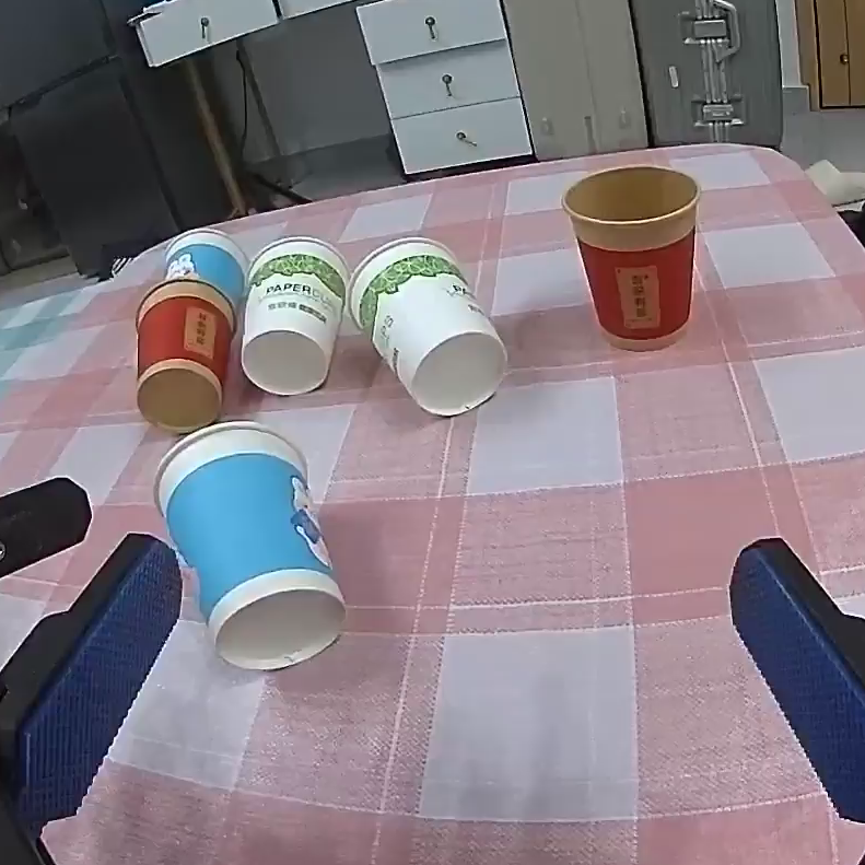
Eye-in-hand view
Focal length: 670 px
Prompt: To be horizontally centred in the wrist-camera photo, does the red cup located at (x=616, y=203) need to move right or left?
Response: left

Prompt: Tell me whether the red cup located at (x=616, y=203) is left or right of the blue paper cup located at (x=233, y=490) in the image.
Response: right

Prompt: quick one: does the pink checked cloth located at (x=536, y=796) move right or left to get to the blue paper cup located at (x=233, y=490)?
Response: left

